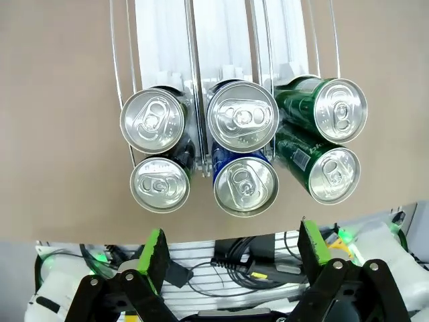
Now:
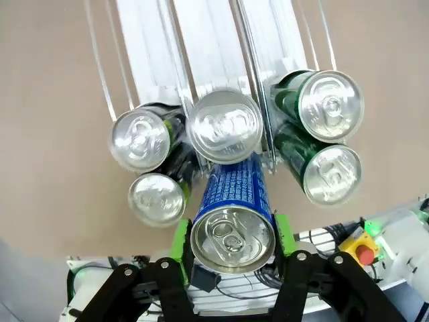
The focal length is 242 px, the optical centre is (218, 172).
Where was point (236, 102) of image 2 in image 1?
[256, 96]
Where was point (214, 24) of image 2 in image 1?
[228, 20]
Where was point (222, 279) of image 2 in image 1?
[195, 275]
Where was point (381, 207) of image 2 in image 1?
[359, 214]
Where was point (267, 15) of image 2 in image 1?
[279, 19]
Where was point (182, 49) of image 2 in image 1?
[192, 39]
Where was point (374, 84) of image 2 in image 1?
[367, 98]
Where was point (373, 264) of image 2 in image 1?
hidden
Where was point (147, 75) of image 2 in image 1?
[153, 59]
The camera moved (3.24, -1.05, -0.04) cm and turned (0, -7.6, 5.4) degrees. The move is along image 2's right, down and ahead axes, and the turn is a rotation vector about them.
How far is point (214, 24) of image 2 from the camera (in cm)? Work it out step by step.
Same point in image 1: (228, 20)
Lens distortion: too large to triangulate
Depth ≈ 25.4 cm
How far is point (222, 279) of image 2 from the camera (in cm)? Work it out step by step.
Same point in image 1: (195, 275)
Lens distortion: too large to triangulate
Depth ≈ 58.3 cm
